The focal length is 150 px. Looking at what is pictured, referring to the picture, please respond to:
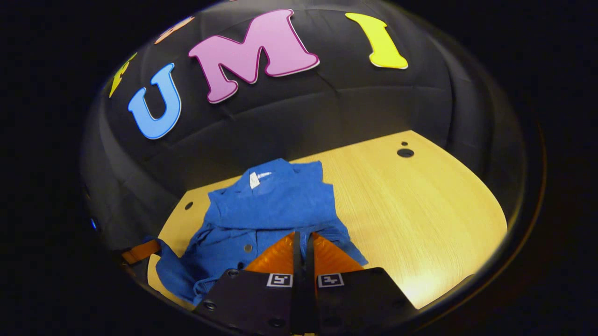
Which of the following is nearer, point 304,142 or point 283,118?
point 283,118

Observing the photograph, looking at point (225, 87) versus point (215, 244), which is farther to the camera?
point (225, 87)

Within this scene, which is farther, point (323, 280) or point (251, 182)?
point (251, 182)

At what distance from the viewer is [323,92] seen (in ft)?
1.24

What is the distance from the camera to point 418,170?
306mm

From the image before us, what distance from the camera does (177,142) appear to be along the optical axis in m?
0.46

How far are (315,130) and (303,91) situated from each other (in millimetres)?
152

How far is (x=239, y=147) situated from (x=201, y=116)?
0.20m

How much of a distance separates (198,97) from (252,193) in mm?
411

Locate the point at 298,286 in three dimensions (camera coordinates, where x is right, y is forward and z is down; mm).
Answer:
(-1, 62, 74)

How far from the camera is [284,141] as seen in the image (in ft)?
1.64

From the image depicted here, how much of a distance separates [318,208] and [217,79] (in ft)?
1.61

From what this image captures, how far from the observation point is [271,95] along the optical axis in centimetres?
37.8

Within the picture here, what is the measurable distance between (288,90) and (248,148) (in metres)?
0.27

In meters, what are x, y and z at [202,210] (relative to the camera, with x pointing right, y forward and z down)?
(-0.371, 0.466, 0.164)

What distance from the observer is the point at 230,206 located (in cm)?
40.5

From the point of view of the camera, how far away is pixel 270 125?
1.483 feet

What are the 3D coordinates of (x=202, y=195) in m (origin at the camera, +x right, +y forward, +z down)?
(-0.440, 0.567, 0.119)

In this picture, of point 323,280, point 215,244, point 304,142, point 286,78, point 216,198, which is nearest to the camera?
point 323,280

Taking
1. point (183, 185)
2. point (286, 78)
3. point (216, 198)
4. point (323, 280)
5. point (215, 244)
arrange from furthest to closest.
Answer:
point (183, 185) > point (216, 198) > point (286, 78) > point (215, 244) > point (323, 280)

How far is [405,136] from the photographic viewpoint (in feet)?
1.46

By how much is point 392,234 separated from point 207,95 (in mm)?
624

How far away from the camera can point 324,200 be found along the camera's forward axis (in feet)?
1.08
